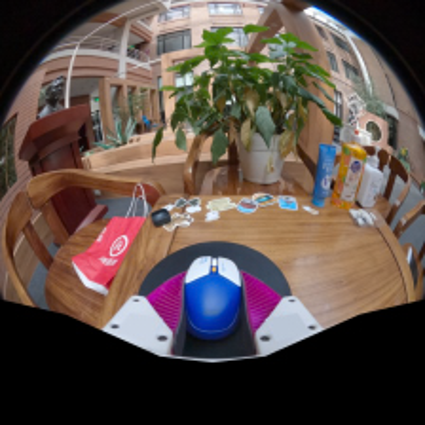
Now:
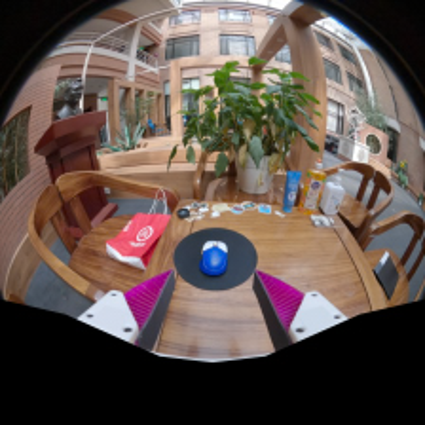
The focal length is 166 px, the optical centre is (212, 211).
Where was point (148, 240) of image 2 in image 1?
[121, 255]
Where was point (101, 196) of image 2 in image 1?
[88, 198]
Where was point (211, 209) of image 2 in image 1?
[206, 208]
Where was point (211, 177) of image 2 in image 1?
[208, 167]
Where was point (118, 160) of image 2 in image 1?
[108, 157]
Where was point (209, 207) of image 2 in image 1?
[203, 205]
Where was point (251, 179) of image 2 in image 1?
[258, 164]
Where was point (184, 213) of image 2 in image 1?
[163, 217]
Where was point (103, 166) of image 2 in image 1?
[93, 165]
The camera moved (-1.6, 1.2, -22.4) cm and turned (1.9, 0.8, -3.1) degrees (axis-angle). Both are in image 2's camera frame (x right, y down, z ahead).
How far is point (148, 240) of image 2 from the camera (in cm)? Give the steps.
Match in image 1: (121, 255)
Lens distortion: too large to triangulate
Estimated depth ≈ 62.6 cm
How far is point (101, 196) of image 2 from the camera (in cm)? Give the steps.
Match in image 1: (88, 198)
Lens distortion: too large to triangulate
Estimated depth ≈ 139.9 cm
